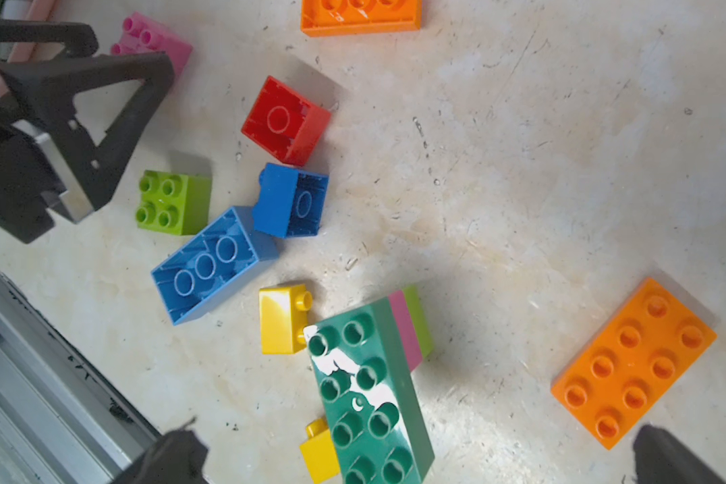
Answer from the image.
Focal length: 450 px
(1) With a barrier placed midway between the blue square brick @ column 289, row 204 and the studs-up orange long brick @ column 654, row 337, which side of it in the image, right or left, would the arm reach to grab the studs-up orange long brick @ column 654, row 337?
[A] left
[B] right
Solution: B
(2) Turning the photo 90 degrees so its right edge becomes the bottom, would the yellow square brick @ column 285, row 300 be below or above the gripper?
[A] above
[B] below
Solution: A
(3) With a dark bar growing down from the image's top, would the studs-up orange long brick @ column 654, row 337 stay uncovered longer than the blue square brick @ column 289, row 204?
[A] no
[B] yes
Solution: B
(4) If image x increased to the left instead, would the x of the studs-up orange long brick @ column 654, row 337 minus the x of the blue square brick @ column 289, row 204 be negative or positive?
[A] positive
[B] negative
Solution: B
